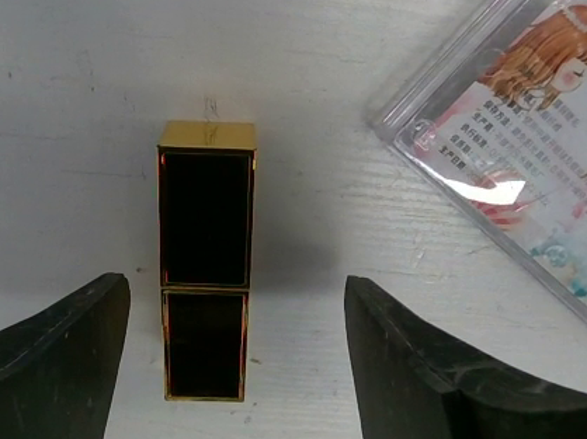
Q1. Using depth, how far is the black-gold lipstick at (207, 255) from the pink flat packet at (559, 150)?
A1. about 9.1 centimetres

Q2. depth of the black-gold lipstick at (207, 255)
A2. about 13.5 centimetres

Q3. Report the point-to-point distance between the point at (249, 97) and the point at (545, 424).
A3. about 11.1 centimetres

